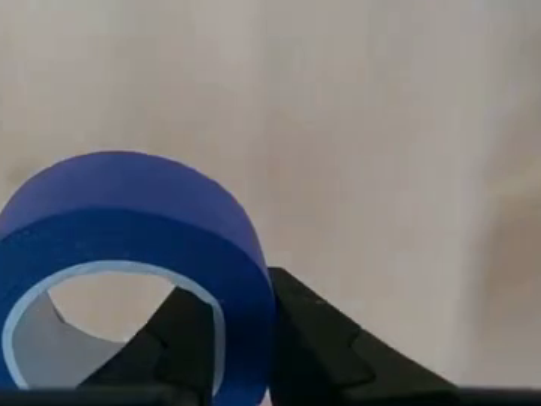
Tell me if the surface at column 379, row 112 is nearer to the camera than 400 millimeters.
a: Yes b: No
a
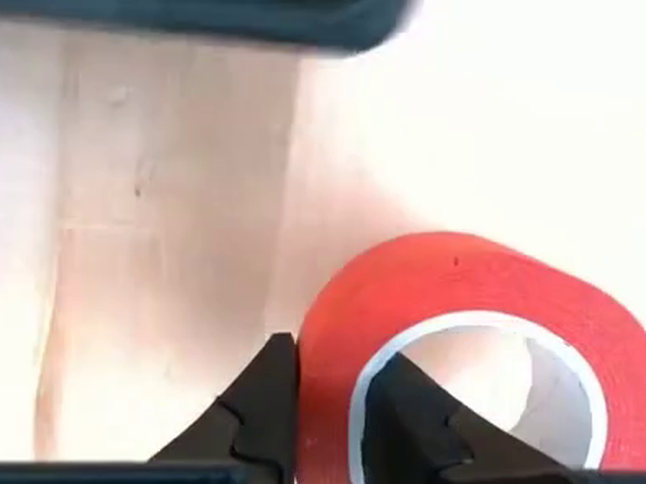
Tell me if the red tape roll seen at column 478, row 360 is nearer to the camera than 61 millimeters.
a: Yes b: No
b
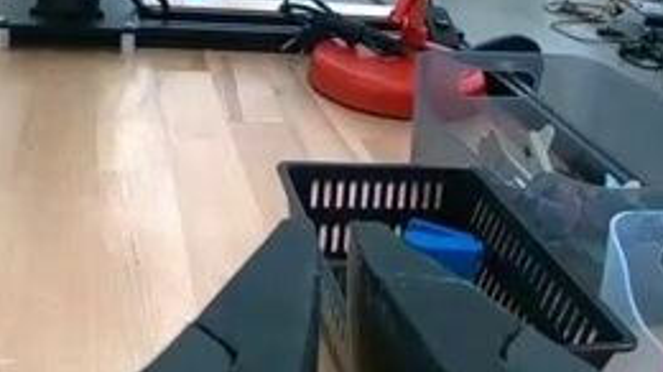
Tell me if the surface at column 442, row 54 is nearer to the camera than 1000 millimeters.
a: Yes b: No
a
